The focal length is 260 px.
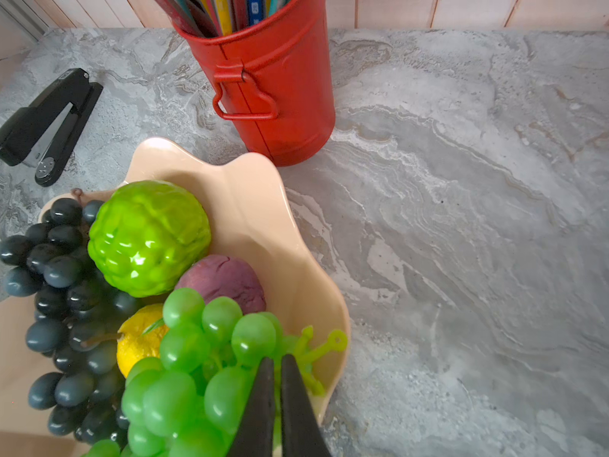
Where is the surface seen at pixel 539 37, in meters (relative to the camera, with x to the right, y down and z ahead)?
(0.189, -0.146, 0.229)

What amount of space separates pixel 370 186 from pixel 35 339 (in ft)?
0.79

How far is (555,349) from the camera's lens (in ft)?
0.53

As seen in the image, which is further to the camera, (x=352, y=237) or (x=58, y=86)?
(x=58, y=86)

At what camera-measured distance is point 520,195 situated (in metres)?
0.19

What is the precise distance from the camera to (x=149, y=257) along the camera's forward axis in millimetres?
137

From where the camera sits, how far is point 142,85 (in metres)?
0.31

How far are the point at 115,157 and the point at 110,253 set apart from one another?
20.5cm

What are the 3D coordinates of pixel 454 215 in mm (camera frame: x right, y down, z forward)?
(104, -9, 194)

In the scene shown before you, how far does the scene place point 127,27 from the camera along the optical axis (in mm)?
394

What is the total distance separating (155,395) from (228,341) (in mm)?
30

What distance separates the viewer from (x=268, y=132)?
0.19m

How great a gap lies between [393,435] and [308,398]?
0.12 m

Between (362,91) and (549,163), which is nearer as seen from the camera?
(549,163)

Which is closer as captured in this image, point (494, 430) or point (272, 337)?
point (272, 337)

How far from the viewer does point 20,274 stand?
0.13m

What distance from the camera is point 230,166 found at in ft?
0.56
